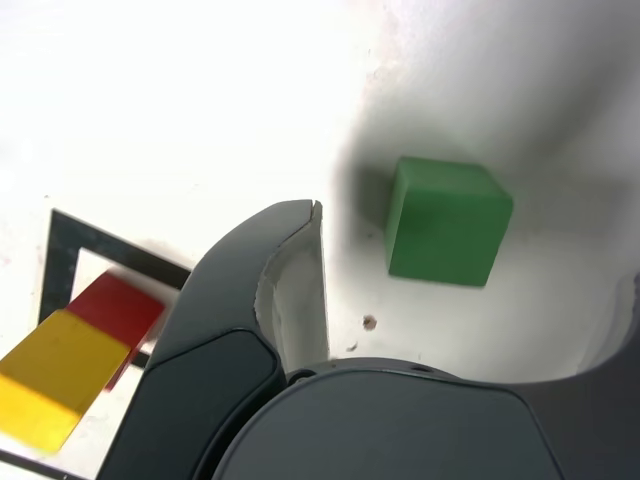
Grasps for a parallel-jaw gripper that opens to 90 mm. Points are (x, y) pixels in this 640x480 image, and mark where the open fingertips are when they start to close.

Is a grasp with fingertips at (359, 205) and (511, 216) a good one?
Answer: Yes

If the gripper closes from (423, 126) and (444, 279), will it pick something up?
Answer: Yes

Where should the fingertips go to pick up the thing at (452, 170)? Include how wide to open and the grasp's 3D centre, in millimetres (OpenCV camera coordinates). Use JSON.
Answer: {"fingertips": [[358, 178], [525, 194]], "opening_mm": 73, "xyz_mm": [54, -24, 170]}

